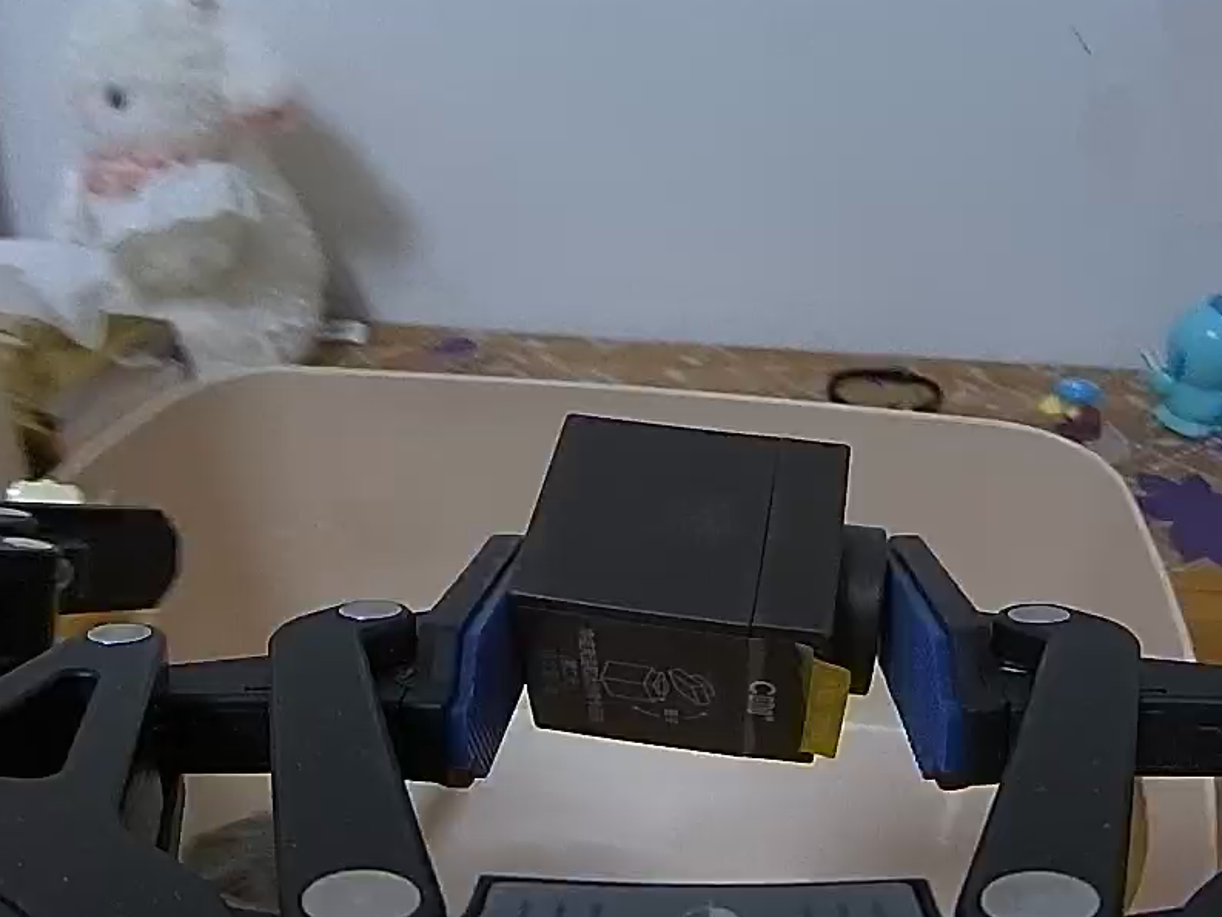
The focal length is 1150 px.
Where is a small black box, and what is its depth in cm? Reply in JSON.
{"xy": [686, 589], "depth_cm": 12.2}
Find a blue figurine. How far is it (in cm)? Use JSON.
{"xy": [1201, 367], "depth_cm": 54.2}
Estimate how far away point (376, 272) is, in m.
0.684
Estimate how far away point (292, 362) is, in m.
0.608
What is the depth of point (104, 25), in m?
0.540
